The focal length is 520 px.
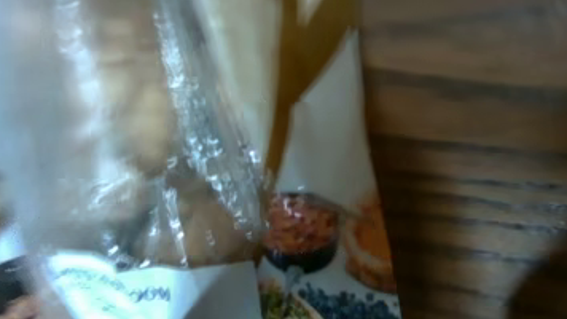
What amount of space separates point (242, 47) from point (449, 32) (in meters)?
0.032

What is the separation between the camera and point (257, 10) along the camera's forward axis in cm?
7.8

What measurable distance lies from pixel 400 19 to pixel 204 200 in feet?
0.140

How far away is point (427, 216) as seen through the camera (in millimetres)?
94

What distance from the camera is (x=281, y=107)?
78mm

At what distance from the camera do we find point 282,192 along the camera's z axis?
7.9 cm

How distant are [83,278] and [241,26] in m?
0.055

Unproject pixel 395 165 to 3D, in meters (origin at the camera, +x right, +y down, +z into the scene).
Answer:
(0.021, 0.001, 0.094)

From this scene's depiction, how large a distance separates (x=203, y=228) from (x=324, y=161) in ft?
0.075

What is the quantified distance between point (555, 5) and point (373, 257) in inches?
1.77

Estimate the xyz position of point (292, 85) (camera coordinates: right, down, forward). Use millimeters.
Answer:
(2, -11, 78)

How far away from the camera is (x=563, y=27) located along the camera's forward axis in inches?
2.76

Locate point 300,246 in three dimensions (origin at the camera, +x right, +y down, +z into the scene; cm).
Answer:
(0.3, 1.3, 7.9)

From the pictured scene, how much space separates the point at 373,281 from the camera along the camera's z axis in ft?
0.257

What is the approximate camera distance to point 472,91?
3.18 inches

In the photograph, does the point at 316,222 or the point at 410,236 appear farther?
the point at 410,236

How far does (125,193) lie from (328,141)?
0.038 meters

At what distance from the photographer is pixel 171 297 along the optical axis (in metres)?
0.089

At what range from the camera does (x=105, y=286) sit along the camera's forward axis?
3.76 inches

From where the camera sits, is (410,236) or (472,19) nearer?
(472,19)
